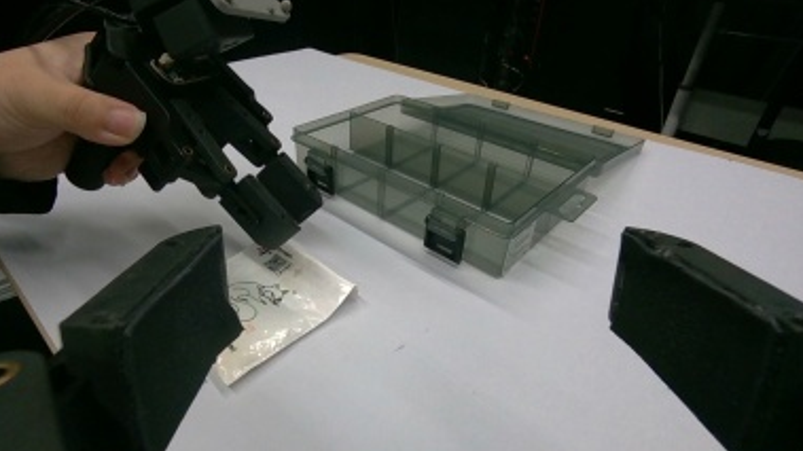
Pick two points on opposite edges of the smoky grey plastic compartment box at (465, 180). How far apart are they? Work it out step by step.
Actual size ≈ 21.6 cm
Edge pixels: (292, 136), (584, 210)
Size in pixels = sqrt((584 - 292)^2 + (210 - 136)^2) = 301 px
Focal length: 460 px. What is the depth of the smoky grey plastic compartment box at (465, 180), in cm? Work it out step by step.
Distance = focal length * actual size / size in pixels = 460 * 21.6 / 301 = 33.0 cm
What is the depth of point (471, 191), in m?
0.347
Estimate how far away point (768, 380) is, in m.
0.061
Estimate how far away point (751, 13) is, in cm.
131.2
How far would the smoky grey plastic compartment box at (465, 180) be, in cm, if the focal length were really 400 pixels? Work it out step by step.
Distance = focal length * actual size / size in pixels = 400 * 21.6 / 301 = 28.7 cm
